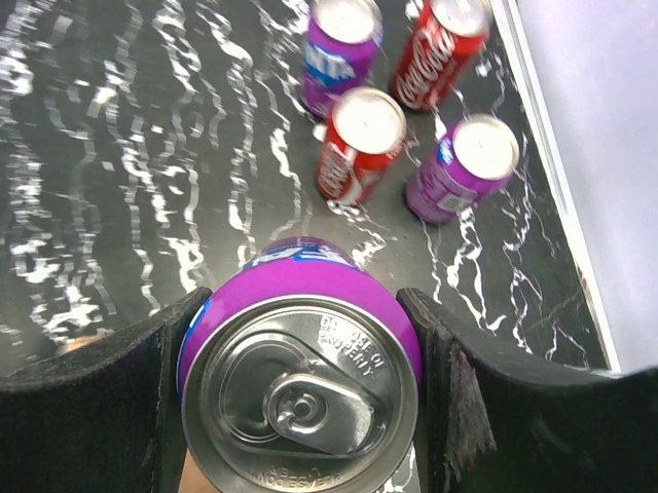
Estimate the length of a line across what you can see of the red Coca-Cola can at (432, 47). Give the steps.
Actual span ≈ 5.7 cm
Edge pixels: (410, 37), (467, 63)
Apparent span = sqrt((467 - 410)^2 + (63 - 37)^2) = 63 px
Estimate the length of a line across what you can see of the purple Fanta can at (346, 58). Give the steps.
Actual span ≈ 6.1 cm
Edge pixels: (304, 56), (373, 60)
Apparent span = sqrt((373 - 304)^2 + (60 - 56)^2) = 69 px
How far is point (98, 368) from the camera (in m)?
0.075
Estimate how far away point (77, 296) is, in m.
0.360
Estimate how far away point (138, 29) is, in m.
0.424
